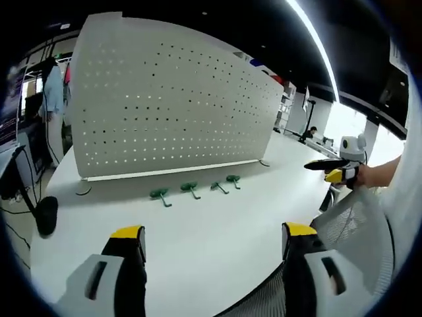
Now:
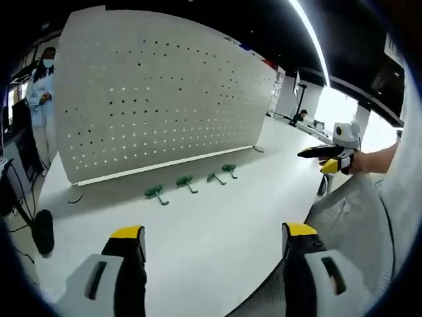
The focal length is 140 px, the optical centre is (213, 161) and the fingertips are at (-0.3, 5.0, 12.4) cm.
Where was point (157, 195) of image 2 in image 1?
[162, 197]
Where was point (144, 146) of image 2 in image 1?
[153, 152]
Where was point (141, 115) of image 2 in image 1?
[152, 122]
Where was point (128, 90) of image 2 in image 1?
[142, 98]
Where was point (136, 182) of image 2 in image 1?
[143, 184]
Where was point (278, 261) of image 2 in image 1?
[278, 264]
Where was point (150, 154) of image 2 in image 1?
[158, 160]
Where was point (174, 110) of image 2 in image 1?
[183, 120]
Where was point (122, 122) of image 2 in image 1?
[135, 127]
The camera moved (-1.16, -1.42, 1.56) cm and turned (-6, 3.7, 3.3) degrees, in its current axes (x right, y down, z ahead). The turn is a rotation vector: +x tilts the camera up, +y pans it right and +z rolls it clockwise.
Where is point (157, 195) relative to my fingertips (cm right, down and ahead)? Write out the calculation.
In image 1: (162, 197)
Lens distortion: small
Corrected for the turn = (162, 197) rotated by (6, -3.7, -3.3) degrees = (155, 186)
Shift in y = 186 - 195 = -9 px, too small to triangulate
Estimated depth ≈ 26.9 cm
Right of the camera ≈ -11.5 cm
Down from the camera ≈ 7.0 cm
From the fingertips = (right, down, depth) - fingertips = (-11.5, 7.0, 26.9) - (-0.3, 5.0, 12.4) = (-11.2, 2.0, 14.5) cm
Between the fingers? no
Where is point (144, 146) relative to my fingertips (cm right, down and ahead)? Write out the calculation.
In image 1: (153, 152)
Lens distortion: small
Corrected for the turn = (153, 152) rotated by (6, -3.7, -3.3) degrees = (140, 141)
Shift in y = 141 - 146 = -5 px, too small to triangulate
Estimated depth ≈ 30.4 cm
Right of the camera ≈ -16.3 cm
Down from the camera ≈ -3.5 cm
From the fingertips = (right, down, depth) - fingertips = (-16.3, -3.5, 30.4) - (-0.3, 5.0, 12.4) = (-16.0, -8.5, 18.0) cm
Between the fingers? no
